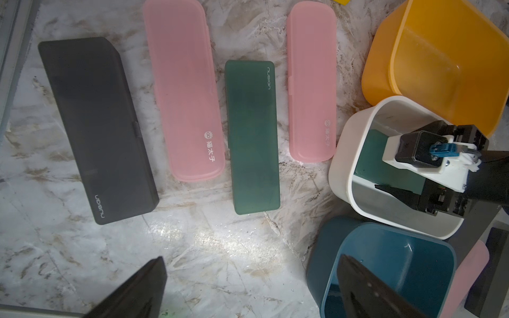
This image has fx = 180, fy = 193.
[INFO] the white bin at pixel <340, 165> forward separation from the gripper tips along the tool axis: 18cm
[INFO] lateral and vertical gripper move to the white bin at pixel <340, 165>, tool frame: right: 13cm / down: 3cm
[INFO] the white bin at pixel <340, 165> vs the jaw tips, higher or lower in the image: higher
